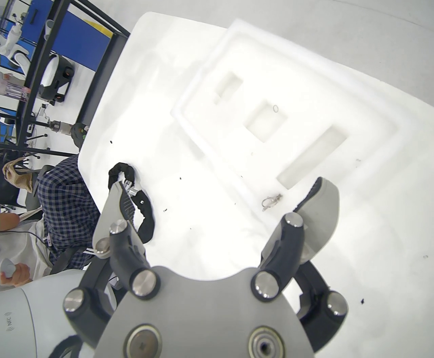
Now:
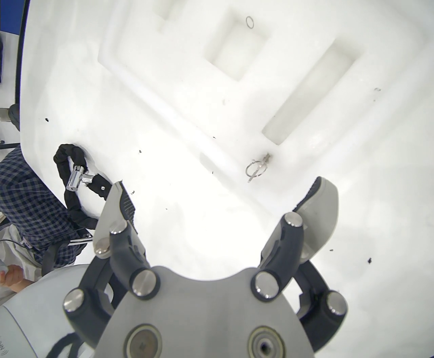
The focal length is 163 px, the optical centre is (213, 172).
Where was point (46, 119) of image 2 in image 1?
[111, 141]
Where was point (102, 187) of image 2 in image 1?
[141, 201]
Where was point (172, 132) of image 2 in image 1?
[209, 168]
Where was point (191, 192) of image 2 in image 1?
[214, 217]
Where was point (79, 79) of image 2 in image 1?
[147, 119]
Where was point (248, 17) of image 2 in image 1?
[275, 105]
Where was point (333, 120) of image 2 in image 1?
[328, 176]
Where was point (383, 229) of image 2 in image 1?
[374, 273]
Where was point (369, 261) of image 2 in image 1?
[362, 301]
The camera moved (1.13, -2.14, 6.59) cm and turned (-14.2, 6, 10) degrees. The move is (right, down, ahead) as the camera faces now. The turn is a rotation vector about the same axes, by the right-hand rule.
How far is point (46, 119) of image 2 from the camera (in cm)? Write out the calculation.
Match in image 1: (111, 141)
Lens distortion: too large to triangulate
Depth by eye ≈ 36.4 cm
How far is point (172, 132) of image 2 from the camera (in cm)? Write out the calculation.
Match in image 1: (209, 168)
Lens distortion: small
With the camera's turn undone = (209, 168) rotated by (14.2, -6, -10) degrees = (187, 129)
Shift in x = 187 − 172 = 15 px
Pixels from centre = 187 − 213 = -26 px
Depth = (focal length × move right − pixels from centre × move ahead) ÷ shift = (163 × 1.13 − (-26) × 6.59) ÷ 15 = (184.19 − (-171.34)) ÷ 15 = 355.53 ÷ 15 = 23.7 cm
